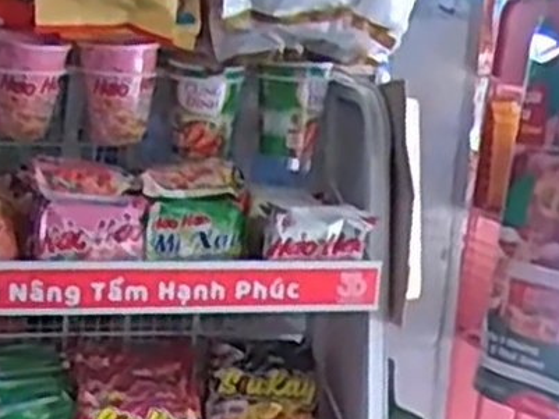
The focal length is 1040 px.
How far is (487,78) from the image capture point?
285.0cm

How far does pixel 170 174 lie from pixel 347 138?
0.356 meters

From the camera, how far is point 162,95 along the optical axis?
133.2 centimetres

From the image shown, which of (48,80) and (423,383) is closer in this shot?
(48,80)

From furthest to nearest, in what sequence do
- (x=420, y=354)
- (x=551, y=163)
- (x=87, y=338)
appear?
(x=420, y=354)
(x=551, y=163)
(x=87, y=338)

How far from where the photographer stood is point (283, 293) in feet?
3.906

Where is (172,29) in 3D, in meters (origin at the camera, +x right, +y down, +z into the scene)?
(-0.125, -0.208, 1.213)

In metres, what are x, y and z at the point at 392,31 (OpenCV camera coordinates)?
(0.132, -0.211, 1.268)

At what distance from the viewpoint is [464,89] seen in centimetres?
268.1

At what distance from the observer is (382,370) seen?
126.5 cm

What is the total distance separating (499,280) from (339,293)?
1285mm

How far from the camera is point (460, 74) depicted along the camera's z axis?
2679 millimetres

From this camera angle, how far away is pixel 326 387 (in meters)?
1.390

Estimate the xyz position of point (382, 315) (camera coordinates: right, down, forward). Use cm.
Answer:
(12.1, 12.6, 124.5)

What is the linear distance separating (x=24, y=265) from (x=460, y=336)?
1.847 metres

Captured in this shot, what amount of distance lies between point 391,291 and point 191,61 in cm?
37.8

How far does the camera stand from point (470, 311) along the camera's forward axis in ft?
9.222

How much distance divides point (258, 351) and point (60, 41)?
500 mm

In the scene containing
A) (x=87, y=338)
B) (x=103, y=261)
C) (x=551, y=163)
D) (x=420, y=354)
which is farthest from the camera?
(x=420, y=354)

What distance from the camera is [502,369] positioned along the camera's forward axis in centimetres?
243.2

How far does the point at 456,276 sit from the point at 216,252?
1.655m

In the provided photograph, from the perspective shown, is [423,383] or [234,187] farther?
[423,383]

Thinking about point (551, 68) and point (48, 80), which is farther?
point (551, 68)
